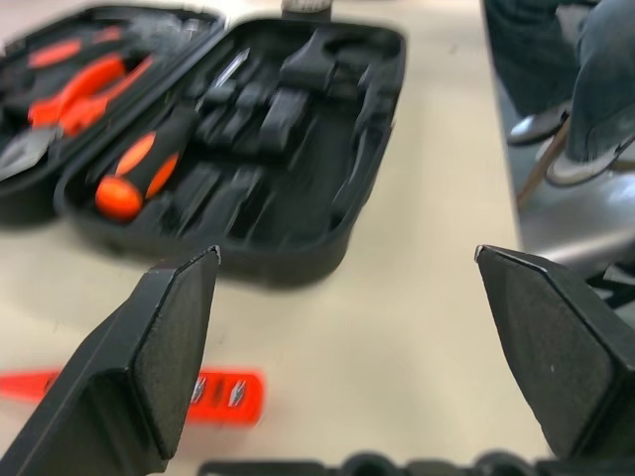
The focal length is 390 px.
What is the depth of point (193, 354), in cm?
8.2
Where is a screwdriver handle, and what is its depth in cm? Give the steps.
Position in the image: (144, 169)
Edge pixels: (131, 146), (168, 178)
Apparent span = sqrt((168 - 131)**2 + (178 - 146)**2) = 49 px
Real span ~ 2.5 cm
Distance from the camera = focal length * real span / apparent span = 390 * 2.5 / 49 = 19.9 cm
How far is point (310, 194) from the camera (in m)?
0.198
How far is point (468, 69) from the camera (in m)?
0.305
